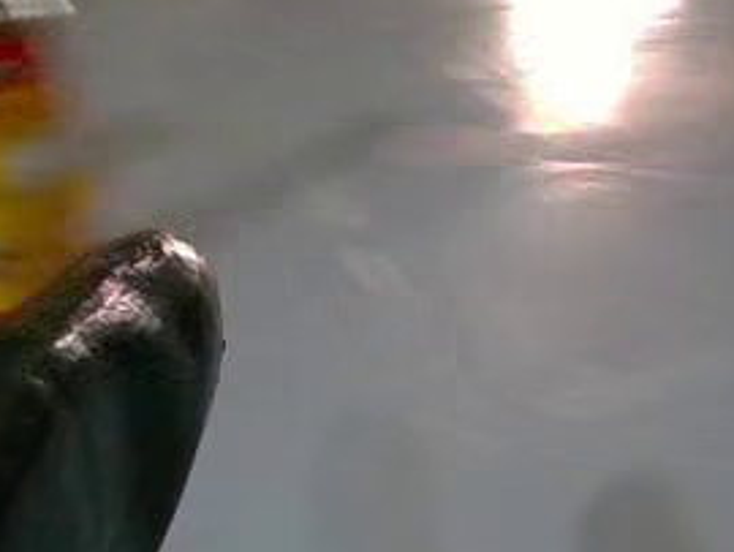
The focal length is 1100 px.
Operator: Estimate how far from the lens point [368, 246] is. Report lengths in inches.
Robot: 14.9 inches
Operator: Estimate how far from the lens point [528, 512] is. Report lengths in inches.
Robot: 9.7 inches
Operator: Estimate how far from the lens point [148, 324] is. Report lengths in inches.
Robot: 3.6 inches
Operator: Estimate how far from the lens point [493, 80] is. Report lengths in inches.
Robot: 22.0 inches
